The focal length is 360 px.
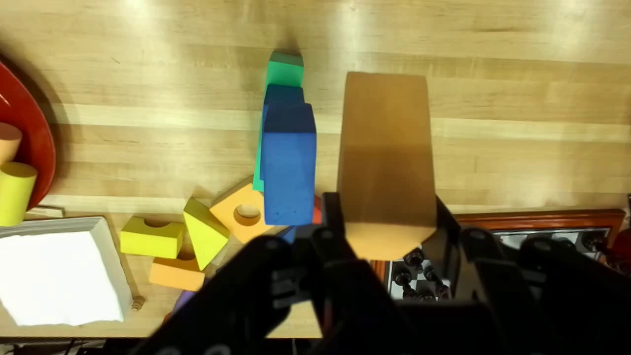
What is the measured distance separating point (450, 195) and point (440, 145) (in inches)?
3.35

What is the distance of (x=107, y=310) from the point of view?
543 millimetres

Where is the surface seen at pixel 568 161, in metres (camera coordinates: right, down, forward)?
(0.360, -0.023, 0.516)

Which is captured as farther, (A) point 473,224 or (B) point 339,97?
(A) point 473,224

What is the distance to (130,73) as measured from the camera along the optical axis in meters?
0.432

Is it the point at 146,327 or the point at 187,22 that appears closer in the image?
the point at 187,22

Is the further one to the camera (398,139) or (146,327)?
(146,327)

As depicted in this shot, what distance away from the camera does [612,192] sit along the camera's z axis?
0.544 metres

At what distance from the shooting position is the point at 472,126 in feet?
1.595

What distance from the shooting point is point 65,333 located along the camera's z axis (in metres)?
0.591

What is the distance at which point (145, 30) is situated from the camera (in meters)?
0.412

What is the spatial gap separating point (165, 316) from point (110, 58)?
1.329ft

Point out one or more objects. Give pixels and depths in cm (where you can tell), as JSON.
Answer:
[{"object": "yellow wedge", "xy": [206, 233], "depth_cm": 48.9}, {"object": "yellow arch", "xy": [152, 241], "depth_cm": 49.2}, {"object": "purple block", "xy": [183, 299]}, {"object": "holed block", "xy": [246, 192]}, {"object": "yellow cylinder", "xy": [16, 192], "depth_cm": 43.9}, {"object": "chessboard", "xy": [542, 218], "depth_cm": 54.5}]

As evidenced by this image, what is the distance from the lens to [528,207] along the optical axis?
1.797 ft

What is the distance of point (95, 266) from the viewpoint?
0.509 m

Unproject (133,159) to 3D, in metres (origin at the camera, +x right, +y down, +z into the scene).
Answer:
(-0.242, -0.025, 0.480)

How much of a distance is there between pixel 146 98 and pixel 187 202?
5.97 inches

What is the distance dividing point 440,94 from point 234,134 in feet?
0.887
